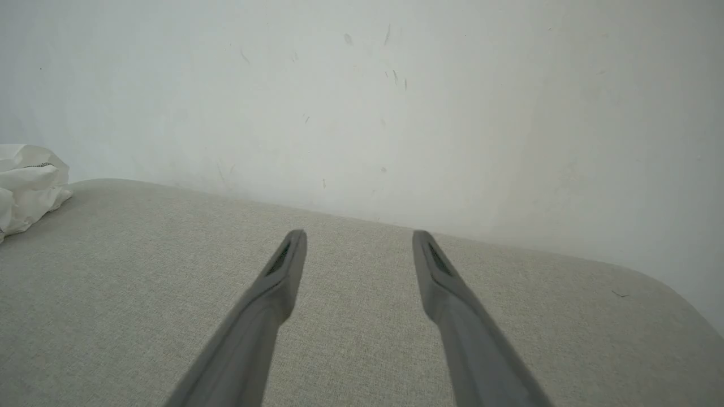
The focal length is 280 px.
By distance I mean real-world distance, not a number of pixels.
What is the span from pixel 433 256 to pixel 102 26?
818 millimetres

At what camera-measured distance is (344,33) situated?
432 mm

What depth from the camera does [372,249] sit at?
14.28 inches

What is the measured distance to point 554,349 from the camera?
244 millimetres

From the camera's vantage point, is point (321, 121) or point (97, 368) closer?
point (97, 368)

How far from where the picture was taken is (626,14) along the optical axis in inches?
12.89

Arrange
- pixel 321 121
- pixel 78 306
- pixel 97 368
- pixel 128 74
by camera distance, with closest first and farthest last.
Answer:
1. pixel 97 368
2. pixel 78 306
3. pixel 321 121
4. pixel 128 74

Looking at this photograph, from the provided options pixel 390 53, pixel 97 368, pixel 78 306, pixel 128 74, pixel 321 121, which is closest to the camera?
pixel 97 368

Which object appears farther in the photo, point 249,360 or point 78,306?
point 78,306

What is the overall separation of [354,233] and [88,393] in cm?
30.0

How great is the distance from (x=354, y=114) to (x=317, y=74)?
9.2 cm

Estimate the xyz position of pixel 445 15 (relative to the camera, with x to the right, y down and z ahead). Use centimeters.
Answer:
(12.1, -26.3, 38.5)

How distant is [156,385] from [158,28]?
61.5 cm

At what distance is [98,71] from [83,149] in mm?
278

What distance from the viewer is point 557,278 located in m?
0.336

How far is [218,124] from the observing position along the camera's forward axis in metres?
0.584

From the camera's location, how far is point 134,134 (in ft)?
2.202

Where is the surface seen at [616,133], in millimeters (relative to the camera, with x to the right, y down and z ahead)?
(374, -101, 390)

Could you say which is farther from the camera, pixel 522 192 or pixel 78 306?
pixel 522 192

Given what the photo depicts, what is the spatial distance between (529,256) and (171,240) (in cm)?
47.7

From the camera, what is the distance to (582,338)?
256 mm

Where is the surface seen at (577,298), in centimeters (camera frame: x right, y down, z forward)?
(24.6, 10.8, 30.7)

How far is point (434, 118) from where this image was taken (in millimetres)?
454
